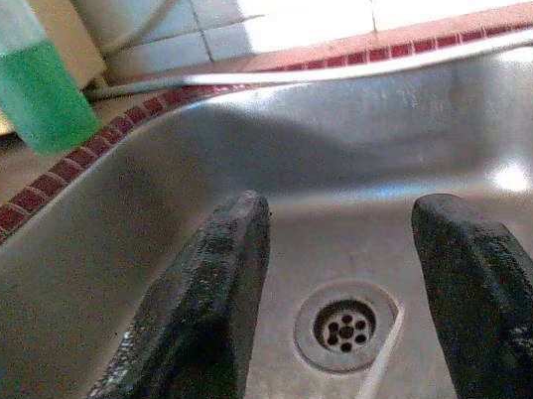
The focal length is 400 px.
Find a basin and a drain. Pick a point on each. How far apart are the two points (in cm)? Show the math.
Basin: pixel (517, 131), depth ≈ 32.8 cm
Drain: pixel (344, 322), depth ≈ 32.7 cm
Offset in the image plane ≈ 21.3 cm
Depth offset = 32.8 − 32.7 = 0.1 cm
Straight-line distance = √(offset in the image plane² + depth offset²) = √(21.3² + 0.1²) = 21.3 cm
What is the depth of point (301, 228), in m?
0.417
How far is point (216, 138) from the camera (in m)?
0.403
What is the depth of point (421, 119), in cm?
35.3
